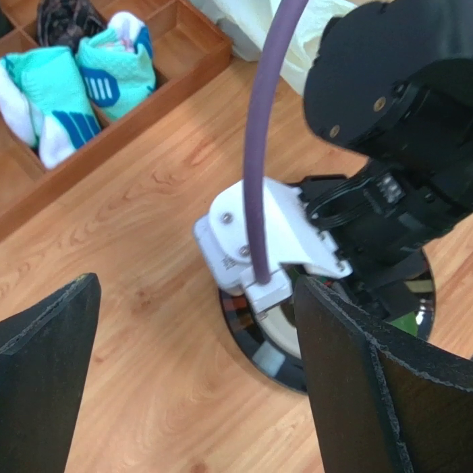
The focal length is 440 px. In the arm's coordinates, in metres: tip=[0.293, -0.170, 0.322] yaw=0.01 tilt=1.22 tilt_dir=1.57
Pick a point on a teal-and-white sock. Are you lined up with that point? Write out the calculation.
Teal-and-white sock: at (115, 53)
Going straight down, the gripper lands at: (193, 357)
Error right in the picture ≈ -0.082 m
Error up in the picture ≈ 0.287 m
Picture right, in the arm's axes = (cos(yaw), sin(yaw)) = (cos(0.01), sin(0.01)) = (1.000, 0.010)
Picture up, in the arm's axes = (-sin(yaw), cos(yaw)) = (-0.010, 1.000)
Move = error right × picture right + error up × picture up = -0.082 × (1.000, 0.010) + 0.287 × (-0.010, 1.000) = (-0.085, 0.286) m
Goal = tip + move = (0.293, -0.170) + (-0.085, 0.286) = (0.208, 0.116) m
Distance to move = √((-0.085)² + 0.286²) = 0.298 m
Lined up (within 0.02 m)? 0.298 ≥ 0.02, so no
